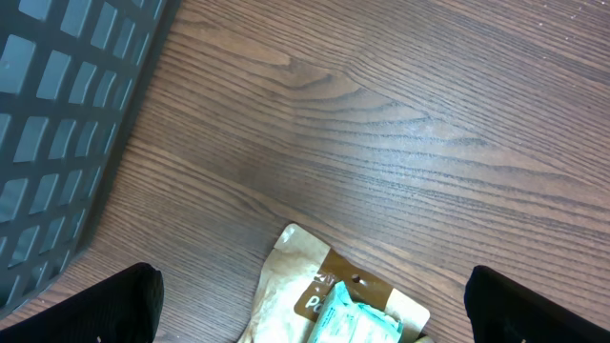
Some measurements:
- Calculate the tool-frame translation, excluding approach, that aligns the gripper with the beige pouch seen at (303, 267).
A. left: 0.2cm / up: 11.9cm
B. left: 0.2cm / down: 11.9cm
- B. left: 0.2cm / down: 11.9cm
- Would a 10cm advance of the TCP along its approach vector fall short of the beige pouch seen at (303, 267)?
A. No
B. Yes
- B. Yes
